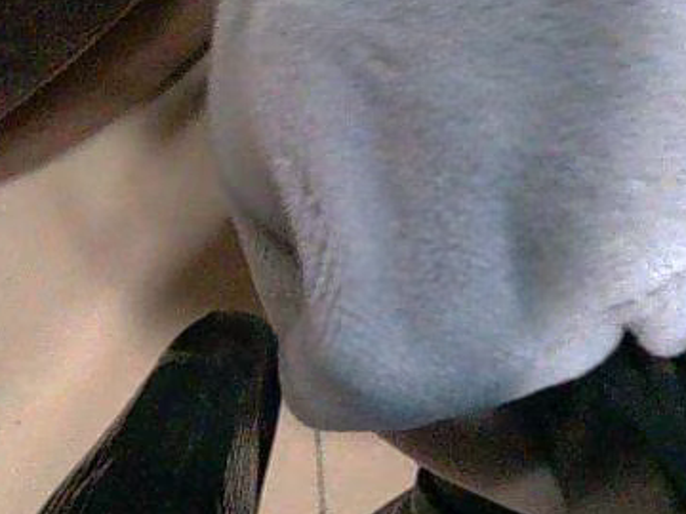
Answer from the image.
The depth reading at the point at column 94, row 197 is 424mm.
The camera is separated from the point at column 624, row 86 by 65mm.
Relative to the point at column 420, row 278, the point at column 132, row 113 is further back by 348mm.
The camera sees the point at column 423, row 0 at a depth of 66mm.
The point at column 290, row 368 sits 72mm from the camera.
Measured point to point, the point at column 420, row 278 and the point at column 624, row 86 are 23mm apart.
